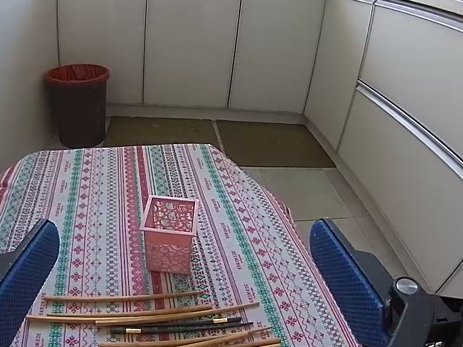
What does the pink holder measure across? Use m. Leave out the unit.

0.068

Which is nearer to the camera, would you say: the patterned cloth or the wooden chopstick located at (182,294)?

wooden chopstick

What depth would a depth sensor at the camera report for the pink holder? Use m. Leave out the unit.

0.481

